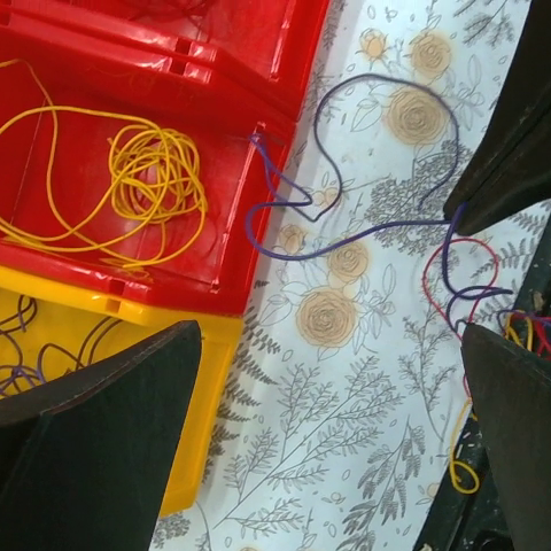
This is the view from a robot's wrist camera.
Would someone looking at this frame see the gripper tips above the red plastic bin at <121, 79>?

No.

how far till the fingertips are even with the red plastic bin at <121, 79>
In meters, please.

Estimated 0.152 m.

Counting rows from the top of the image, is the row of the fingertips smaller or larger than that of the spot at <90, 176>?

The row number is larger for the fingertips.

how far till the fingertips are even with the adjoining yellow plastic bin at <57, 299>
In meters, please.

Estimated 0.050 m.

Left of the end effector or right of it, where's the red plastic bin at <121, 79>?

Looks like left.

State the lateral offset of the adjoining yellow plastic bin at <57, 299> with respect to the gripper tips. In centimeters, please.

That's 13.5 cm left.

